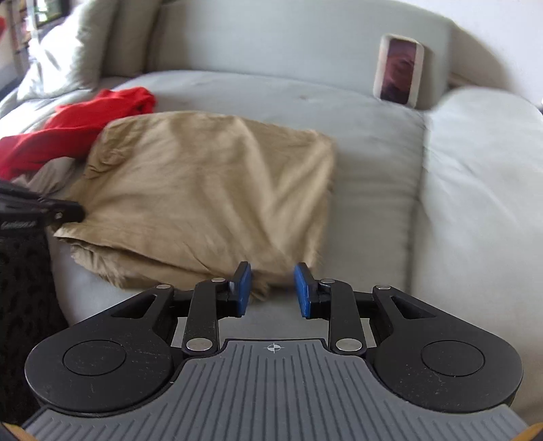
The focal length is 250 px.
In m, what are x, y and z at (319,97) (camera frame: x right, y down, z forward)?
(0.082, -0.236, 0.458)

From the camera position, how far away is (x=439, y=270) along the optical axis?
0.20m

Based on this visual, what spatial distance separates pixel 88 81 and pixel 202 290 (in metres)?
0.93

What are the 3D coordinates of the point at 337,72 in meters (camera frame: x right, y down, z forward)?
(0.135, -0.325, 0.494)

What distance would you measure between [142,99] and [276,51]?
0.34 meters

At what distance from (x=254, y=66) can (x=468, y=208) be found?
583mm

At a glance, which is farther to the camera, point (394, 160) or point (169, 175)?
point (394, 160)

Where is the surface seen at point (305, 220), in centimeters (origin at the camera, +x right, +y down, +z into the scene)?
(2.3, 0.3, 20.3)

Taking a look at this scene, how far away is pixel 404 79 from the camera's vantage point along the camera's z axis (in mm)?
426

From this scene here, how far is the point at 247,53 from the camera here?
56.5cm

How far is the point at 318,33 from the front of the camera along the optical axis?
1.556 feet

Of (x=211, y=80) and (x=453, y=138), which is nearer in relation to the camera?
(x=453, y=138)

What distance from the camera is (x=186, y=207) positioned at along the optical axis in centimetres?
20.7

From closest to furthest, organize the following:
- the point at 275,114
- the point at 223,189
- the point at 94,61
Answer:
the point at 223,189
the point at 275,114
the point at 94,61

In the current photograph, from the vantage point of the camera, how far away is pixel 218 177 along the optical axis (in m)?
0.22

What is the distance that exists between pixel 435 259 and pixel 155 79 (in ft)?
2.52

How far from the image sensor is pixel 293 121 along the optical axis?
15.29 inches

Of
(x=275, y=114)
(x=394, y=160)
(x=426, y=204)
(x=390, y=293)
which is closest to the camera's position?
(x=390, y=293)

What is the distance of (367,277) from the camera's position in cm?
20.9

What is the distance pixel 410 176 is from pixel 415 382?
322 mm

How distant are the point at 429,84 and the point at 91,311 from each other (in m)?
0.66

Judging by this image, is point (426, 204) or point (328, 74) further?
point (328, 74)

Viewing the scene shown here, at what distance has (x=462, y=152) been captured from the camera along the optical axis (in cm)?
29.3
